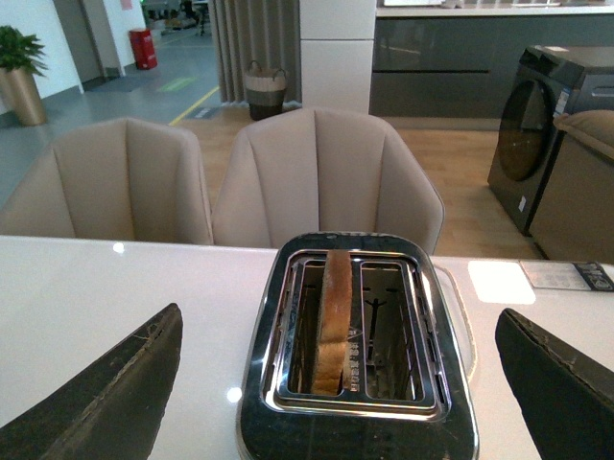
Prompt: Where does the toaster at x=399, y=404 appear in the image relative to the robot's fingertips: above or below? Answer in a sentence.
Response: In the image, the toaster at x=399, y=404 is below the robot's fingertips.

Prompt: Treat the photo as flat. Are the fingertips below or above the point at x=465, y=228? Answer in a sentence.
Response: In the photo, the fingertips are below the point at x=465, y=228.

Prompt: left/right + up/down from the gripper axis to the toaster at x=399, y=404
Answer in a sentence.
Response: In gripper coordinates, pointing the fingers straight at the toaster at x=399, y=404 calls for a shift of 5.0cm to the right and 14.3cm down.

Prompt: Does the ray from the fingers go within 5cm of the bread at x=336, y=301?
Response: Nope.

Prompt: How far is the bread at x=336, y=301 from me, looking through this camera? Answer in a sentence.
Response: Along the camera's viewing axis, the bread at x=336, y=301 is 27.7cm out.

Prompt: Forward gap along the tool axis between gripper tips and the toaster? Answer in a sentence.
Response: The forward offset of the toaster from the gripper's fingertips along the gripper's axis is 7.8cm.

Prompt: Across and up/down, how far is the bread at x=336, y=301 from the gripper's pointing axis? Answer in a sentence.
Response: The sideways and vertical offset from the gripper's axis to the bread at x=336, y=301 is 1.3cm to the right and 11.1cm down.

